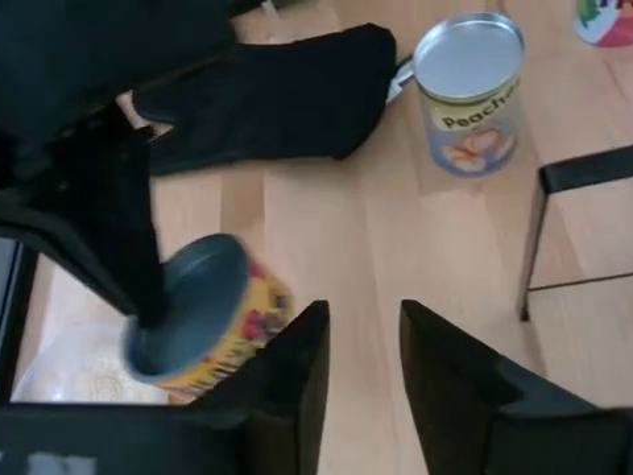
Query: How far is the spot at (487, 38) from me, looking through this camera? Reply in plain English.
Result: Approximately 10.6 inches.
Query: How far is the spot at (106, 267) from me, looking through this camera? Reply in plain English.
Result: Approximately 6.3 inches.
Query: How far is the spot at (433, 169) from me, looking through this camera? Reply in plain English.
Result: Approximately 13.8 inches.
Query: How far is the spot at (70, 136) from me, looking through this camera? Reply in plain English.
Result: Approximately 5.5 inches.
Query: How far is the spot at (118, 268) from me, looking through this camera? Reply in plain English.
Result: Approximately 6.5 inches.
Query: How far is the spot at (12, 381) from me, looking through this camera? Reply in plain English.
Result: Approximately 16.9 inches.
Query: Camera distance of the spot at (423, 228)? Reply in plain English.
Result: Its depth is about 13.2 inches.
